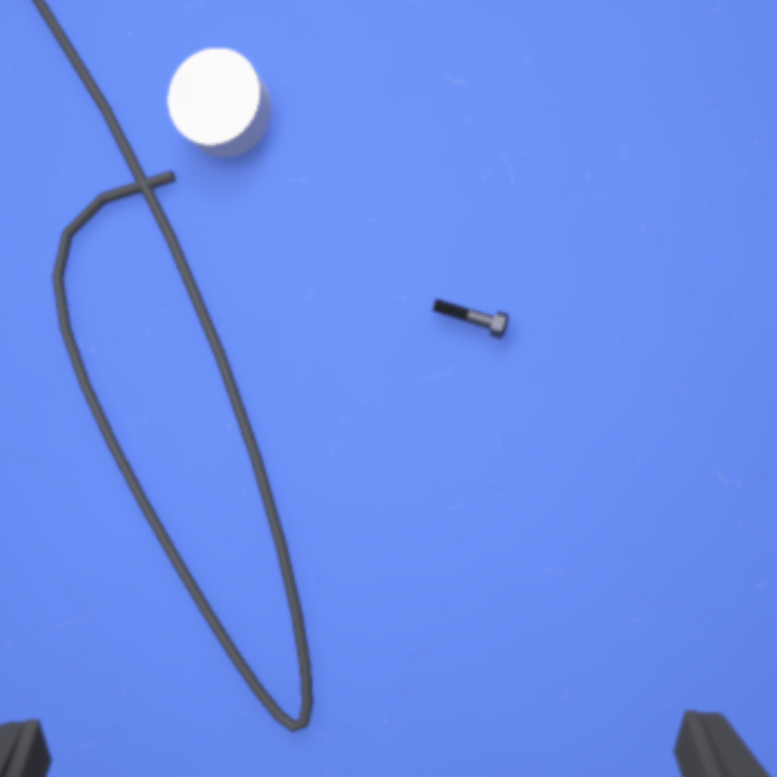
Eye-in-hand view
- Teleop here — fingers closer to the cap or the bolt?
- the bolt
- Compared with the jaws, is the point at (458, 704) on the left or the right?
- right
- How far ahead of the fingertips is the point at (458, 704), measured along the gripper's pointing direction? I need it in centimetres.
- 14.2 cm
- Would the point at (367, 699) remain out ahead of the end effector after it moves 20 cm forward?
- no
